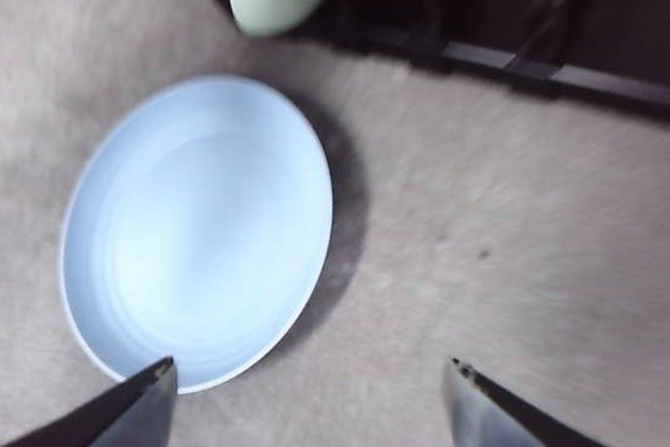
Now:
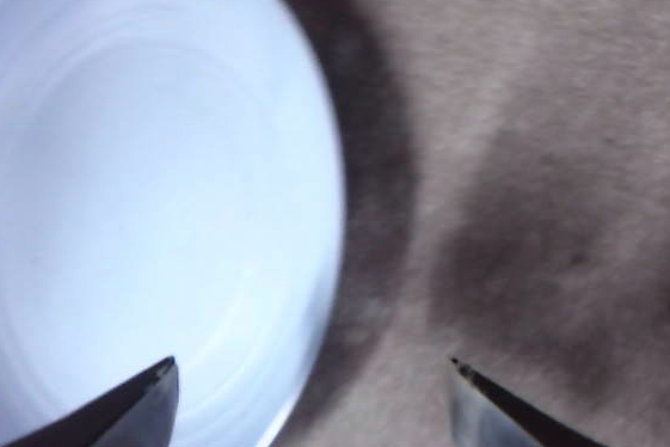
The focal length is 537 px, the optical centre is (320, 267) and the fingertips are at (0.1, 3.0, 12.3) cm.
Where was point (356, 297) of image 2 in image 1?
[336, 261]
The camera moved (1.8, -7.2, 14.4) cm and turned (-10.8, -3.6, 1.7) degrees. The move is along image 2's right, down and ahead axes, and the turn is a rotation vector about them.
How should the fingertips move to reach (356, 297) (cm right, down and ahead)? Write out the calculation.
In image 1: (336, 261)
Lens distortion: small
Corrected for the turn = (336, 261) rotated by (10.8, 3.6, -1.7) degrees = (369, 157)
Disparity in y = 157 - 297 = -140 px
Pixels from centre = 157 - 267 = -110 px
Depth = (focal length · move down - pixels from centre · move ahead) / disparity = (537 · (-7.2) - (-110) · 14.4) / (-140) = (-3866.4 - (-1584)) / (-140) = -2282.4 / (-140) = 16.3 cm
Right of the camera = (x - centre x) · depth / focal length = (356 - 320) · 16.3 / 537 = 1.1 cm
Down from the camera = (y - centre y) · depth / focal length = (297 - 267) · 16.3 / 537 = 0.9 cm
Offset = (right, down, depth) - fingertips = (1.1, 0.9, 16.3) - (0.1, 3.0, 12.3) = (1.0, -2.1, 4.0) cm
Would the fingertips close on that exact spot? no
